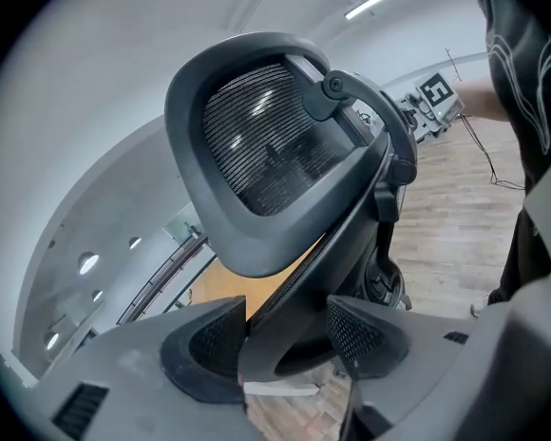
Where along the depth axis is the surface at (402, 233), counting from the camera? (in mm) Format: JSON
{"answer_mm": 1058}
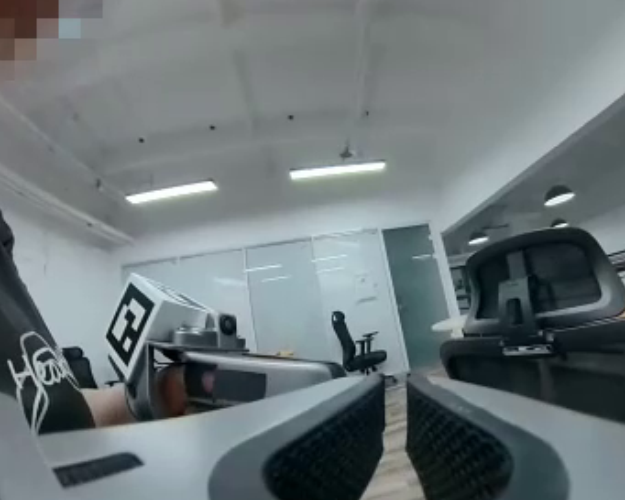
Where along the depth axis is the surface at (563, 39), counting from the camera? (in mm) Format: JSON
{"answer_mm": 1325}
